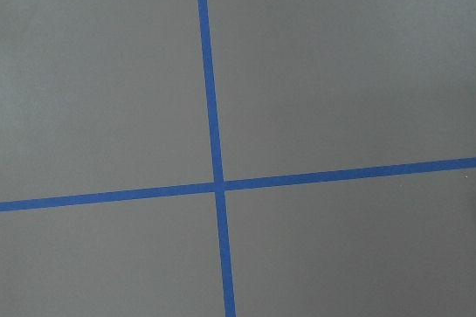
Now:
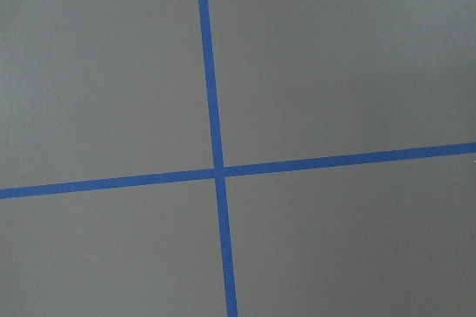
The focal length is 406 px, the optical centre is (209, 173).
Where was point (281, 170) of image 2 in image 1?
[279, 184]
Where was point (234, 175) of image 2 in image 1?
[233, 189]
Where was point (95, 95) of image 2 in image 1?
[100, 111]
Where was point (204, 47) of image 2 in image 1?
[205, 65]
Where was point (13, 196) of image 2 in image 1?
[20, 208]
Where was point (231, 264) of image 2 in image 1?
[230, 275]
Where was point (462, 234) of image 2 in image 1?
[455, 247]
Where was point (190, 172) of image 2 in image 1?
[191, 186]
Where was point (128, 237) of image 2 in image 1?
[131, 248]
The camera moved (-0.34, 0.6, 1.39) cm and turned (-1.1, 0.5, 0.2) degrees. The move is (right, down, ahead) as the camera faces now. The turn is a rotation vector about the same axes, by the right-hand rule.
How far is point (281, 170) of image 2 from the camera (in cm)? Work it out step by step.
Match in image 1: (279, 184)
Lens distortion: small
Corrected for the turn = (279, 184) rotated by (1.1, -0.5, -0.2) degrees = (275, 176)
Shift in x = 275 - 281 = -6 px, too small to triangulate
Estimated depth ~ 39.8 cm
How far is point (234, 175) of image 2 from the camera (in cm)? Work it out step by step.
Match in image 1: (233, 189)
Lens distortion: small
Corrected for the turn = (233, 189) rotated by (1.1, -0.5, -0.2) degrees = (229, 181)
Shift in y = 181 - 175 = 6 px, too small to triangulate
Estimated depth ~ 40.0 cm
